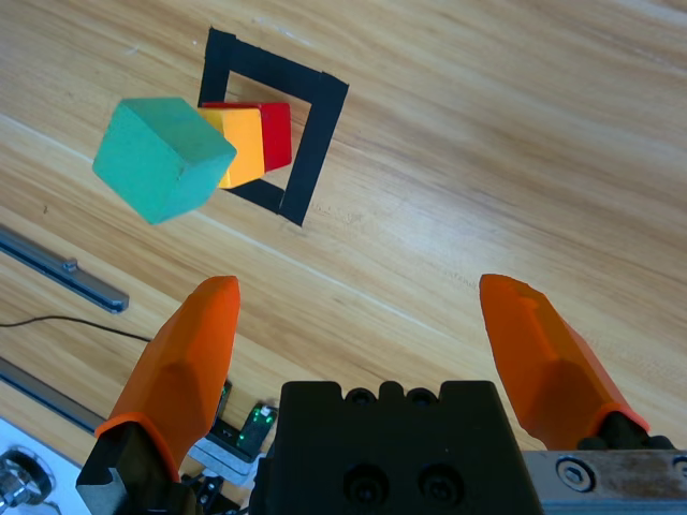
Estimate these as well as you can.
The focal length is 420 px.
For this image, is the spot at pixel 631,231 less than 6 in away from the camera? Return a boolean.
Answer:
false
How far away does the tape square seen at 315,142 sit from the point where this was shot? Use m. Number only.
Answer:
0.280
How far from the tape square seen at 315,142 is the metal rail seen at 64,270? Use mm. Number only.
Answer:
282
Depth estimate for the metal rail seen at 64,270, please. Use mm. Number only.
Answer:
392
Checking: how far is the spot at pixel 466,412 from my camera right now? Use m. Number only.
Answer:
0.075
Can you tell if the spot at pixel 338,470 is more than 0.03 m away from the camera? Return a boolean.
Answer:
true
